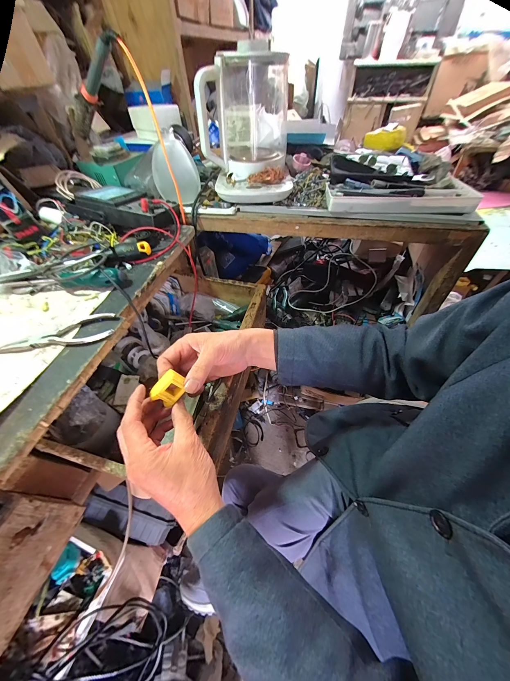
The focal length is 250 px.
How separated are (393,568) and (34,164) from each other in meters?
0.94

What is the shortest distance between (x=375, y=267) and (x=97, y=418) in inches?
32.40

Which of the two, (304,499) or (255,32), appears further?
(255,32)

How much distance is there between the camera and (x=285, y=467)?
0.96m

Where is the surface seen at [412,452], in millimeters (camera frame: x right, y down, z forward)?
(169, 120, 263)

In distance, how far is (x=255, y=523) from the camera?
0.40 metres

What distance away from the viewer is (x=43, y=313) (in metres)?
0.37

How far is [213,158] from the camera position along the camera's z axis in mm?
520

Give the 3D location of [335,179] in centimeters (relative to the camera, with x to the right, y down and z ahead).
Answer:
(16.6, -33.0, 50.4)

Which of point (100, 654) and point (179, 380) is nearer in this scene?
point (179, 380)

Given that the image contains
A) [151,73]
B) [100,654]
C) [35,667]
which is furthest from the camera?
[151,73]

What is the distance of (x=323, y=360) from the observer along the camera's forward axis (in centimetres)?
36.3

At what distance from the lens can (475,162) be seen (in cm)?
174.6

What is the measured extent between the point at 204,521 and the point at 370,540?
0.798 ft

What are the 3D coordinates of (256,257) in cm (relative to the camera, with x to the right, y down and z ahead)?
(0.7, -30.0, 89.1)

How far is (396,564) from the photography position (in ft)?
0.80

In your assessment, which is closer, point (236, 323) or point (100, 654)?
point (236, 323)

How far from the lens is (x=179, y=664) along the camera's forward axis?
632 mm

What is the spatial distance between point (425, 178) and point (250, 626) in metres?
0.74

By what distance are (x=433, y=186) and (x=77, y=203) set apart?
69.3cm

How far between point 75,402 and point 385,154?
2.685ft

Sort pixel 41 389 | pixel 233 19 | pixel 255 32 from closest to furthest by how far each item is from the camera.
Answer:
pixel 41 389, pixel 233 19, pixel 255 32

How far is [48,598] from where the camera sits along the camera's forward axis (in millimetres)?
535
